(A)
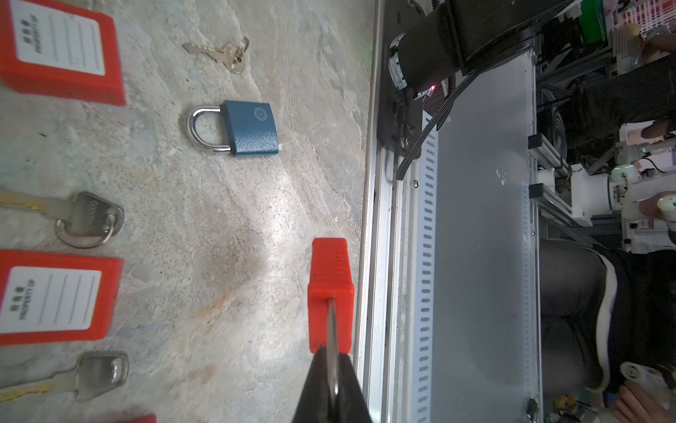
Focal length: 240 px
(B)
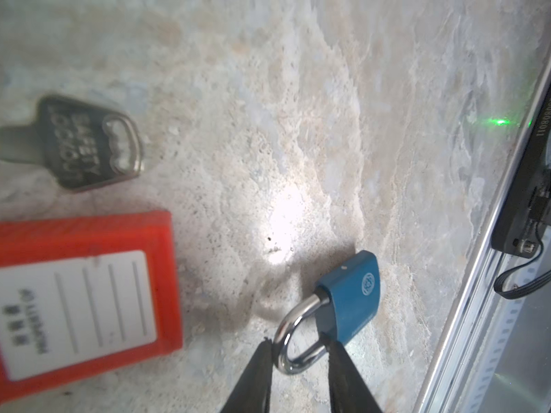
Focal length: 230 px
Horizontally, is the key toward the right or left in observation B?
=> Left.
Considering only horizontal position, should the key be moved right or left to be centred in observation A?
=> Right.
